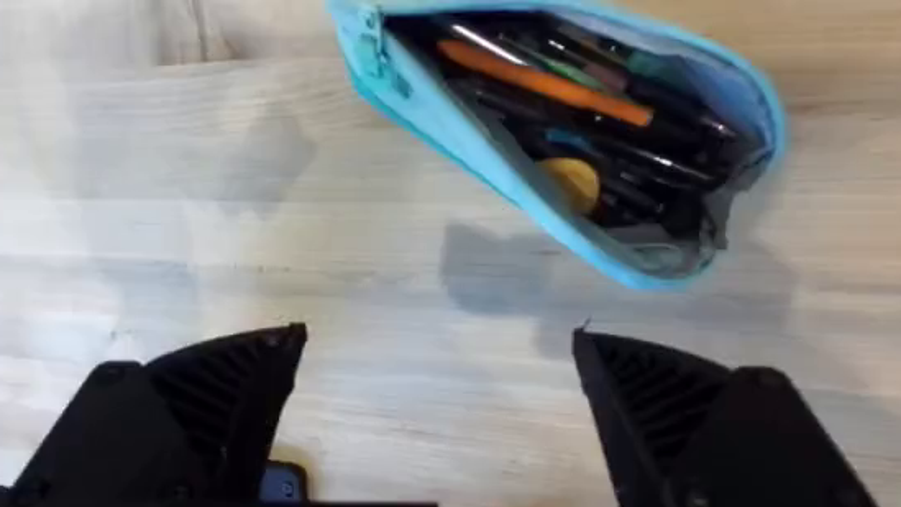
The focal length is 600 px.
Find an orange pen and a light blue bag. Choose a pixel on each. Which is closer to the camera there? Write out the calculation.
Orange pen: pixel (473, 58), depth ≈ 30.0 cm
Light blue bag: pixel (650, 263), depth ≈ 27.2 cm
Comparison: 27.2 < 30.0
Closer to the camera: light blue bag
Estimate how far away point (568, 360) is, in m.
0.368
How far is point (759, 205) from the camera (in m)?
0.317
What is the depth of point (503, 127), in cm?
29.9
